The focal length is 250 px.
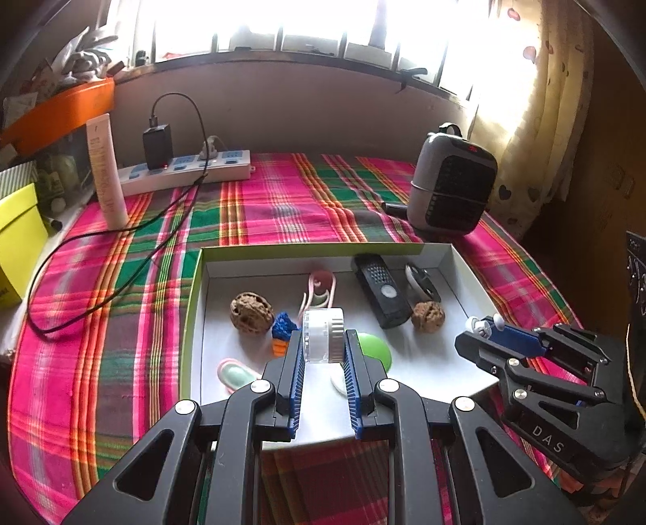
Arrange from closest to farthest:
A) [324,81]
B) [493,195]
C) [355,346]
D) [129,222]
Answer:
[355,346], [129,222], [324,81], [493,195]

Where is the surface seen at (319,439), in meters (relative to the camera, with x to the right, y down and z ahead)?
(-0.002, 0.101, 0.129)

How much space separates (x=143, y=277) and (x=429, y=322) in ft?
0.840

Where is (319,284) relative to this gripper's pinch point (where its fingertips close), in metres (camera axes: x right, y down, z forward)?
(-0.002, -0.026, 0.065)

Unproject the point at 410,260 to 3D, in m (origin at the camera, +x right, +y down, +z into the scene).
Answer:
(0.087, -0.014, 0.239)

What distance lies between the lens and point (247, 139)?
1.543ft

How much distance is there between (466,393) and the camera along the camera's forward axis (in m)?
0.159

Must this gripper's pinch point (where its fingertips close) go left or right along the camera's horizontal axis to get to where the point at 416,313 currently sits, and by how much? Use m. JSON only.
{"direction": "right", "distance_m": 0.076}

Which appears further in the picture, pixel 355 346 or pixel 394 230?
pixel 394 230

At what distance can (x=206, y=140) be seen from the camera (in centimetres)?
33.4

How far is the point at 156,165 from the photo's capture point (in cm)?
30.0

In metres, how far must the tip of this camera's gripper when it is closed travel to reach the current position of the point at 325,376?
0.046

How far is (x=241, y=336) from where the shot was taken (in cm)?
17.1

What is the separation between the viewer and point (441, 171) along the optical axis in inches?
9.65

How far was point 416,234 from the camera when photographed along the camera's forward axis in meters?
0.306

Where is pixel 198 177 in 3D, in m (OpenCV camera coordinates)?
(-0.184, -0.143, 0.317)

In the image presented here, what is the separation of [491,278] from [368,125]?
0.453 m

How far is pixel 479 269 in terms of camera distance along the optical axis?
0.912ft

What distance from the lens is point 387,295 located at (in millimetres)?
190

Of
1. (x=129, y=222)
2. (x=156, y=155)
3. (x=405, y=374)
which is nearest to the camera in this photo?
(x=405, y=374)

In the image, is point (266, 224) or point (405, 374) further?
point (266, 224)

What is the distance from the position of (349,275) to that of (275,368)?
5.90 inches

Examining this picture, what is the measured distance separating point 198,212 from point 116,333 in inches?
6.96

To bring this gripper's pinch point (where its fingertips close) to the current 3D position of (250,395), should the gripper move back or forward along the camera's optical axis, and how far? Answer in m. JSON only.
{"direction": "back", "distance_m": 0.057}

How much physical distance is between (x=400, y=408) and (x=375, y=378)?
1.8cm

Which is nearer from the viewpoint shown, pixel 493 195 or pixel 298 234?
pixel 298 234

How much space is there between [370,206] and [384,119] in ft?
1.124
